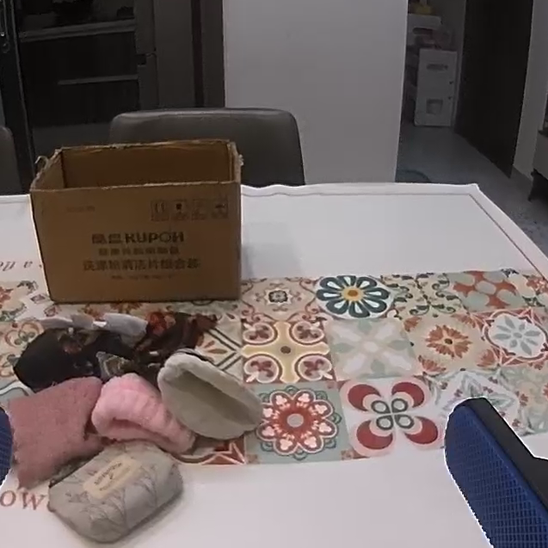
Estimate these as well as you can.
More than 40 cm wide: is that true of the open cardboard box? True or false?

false

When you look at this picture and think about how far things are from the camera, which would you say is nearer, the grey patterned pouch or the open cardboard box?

the grey patterned pouch

